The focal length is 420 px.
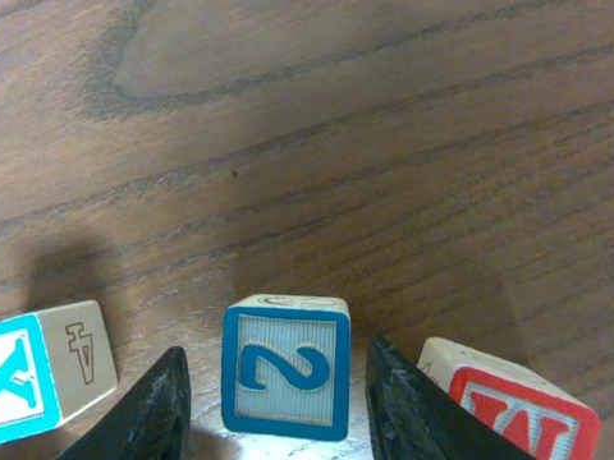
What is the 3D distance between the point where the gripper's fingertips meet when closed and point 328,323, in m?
0.019

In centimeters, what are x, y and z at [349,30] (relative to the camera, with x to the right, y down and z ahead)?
(1.3, -6.4, 13.3)

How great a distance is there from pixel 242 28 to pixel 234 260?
0.076 meters

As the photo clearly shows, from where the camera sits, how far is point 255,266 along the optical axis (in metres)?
0.130

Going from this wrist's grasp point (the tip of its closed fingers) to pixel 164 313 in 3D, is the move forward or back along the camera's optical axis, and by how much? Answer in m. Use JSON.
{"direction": "forward", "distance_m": 0.036}

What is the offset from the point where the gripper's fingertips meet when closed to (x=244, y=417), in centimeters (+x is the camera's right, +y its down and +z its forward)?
(-0.5, 0.9, 0.1)

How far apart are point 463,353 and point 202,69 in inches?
4.57

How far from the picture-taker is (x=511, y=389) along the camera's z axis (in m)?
0.094

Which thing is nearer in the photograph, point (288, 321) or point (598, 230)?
point (288, 321)

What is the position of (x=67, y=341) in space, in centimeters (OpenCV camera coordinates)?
(-6.7, 3.1, 11.0)

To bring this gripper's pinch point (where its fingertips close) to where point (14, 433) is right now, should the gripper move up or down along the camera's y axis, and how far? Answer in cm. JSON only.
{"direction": "down", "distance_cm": 1.9}

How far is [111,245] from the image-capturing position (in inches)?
5.24

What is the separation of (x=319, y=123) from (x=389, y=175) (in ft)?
0.090

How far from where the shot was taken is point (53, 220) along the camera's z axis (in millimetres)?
135

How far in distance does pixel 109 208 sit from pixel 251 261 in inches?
2.05

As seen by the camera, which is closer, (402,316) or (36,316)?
(36,316)

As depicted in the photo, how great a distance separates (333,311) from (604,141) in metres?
0.095

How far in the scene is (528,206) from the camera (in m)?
0.126

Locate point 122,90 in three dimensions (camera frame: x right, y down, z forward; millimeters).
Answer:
(-64, -48, 136)

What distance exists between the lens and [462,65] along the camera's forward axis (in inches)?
5.12

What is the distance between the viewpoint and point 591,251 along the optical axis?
125 millimetres

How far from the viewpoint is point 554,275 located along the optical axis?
0.409 ft

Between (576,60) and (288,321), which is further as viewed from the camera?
(576,60)

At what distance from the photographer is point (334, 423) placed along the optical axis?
0.094 m
